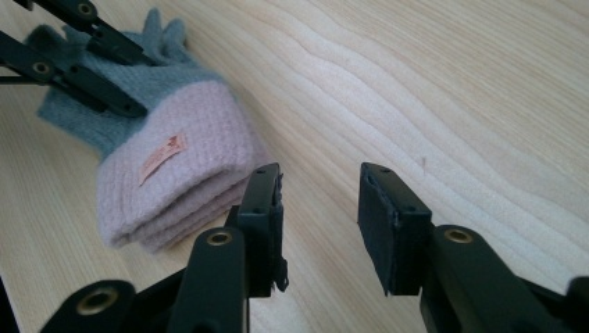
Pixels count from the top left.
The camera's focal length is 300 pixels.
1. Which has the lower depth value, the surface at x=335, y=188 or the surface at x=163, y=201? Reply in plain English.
It's the surface at x=163, y=201.
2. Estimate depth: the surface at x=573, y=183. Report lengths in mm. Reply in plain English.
Looks like 139 millimetres.
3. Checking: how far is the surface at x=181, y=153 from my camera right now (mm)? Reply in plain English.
About 139 millimetres from the camera.
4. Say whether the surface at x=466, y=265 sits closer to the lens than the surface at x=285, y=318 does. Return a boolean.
true
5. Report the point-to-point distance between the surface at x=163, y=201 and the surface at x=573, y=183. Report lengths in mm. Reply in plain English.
Roughly 187 millimetres.
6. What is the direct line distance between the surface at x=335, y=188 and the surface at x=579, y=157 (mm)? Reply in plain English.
My estimate is 116 millimetres.
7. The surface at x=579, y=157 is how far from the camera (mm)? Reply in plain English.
Approximately 142 millimetres.
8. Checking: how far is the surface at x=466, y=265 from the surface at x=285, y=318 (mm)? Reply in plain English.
Roughly 105 millimetres in a straight line.
